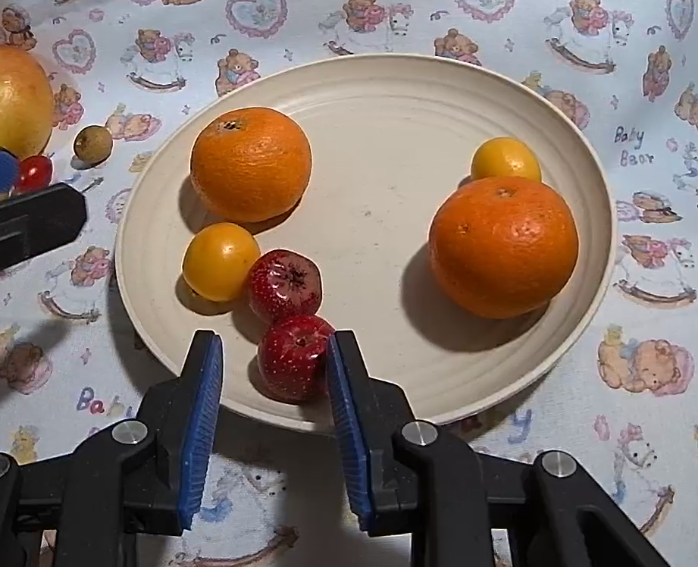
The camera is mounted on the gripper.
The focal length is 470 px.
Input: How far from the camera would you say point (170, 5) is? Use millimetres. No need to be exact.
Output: Roughly 221 millimetres
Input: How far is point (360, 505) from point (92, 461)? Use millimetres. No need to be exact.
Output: Roughly 46 millimetres
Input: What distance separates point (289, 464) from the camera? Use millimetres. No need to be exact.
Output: Roughly 138 millimetres
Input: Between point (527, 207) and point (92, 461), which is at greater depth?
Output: Point (527, 207)
